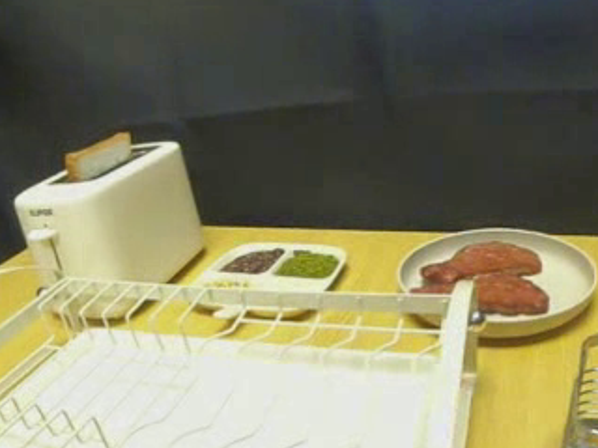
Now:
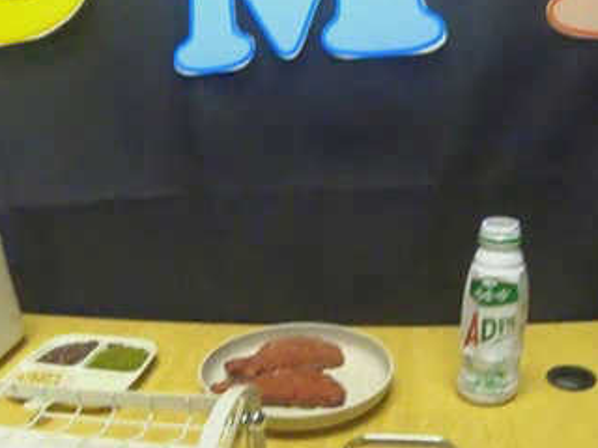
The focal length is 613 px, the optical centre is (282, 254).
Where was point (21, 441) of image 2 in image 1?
[218, 351]
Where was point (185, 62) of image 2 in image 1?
out of view
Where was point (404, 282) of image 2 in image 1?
out of view
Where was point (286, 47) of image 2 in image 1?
out of view
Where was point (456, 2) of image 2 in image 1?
out of view
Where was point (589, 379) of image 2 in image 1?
out of view
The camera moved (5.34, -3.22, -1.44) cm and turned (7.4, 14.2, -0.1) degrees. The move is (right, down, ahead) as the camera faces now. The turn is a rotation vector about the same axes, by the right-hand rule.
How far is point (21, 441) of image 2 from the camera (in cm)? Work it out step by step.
Same point in image 1: (218, 351)
Lens distortion: too large to triangulate
Estimated depth: about 51.4 cm
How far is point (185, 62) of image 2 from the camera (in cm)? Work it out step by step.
Same point in image 1: out of view, so can't triangulate
Estimated depth: about 75.1 cm
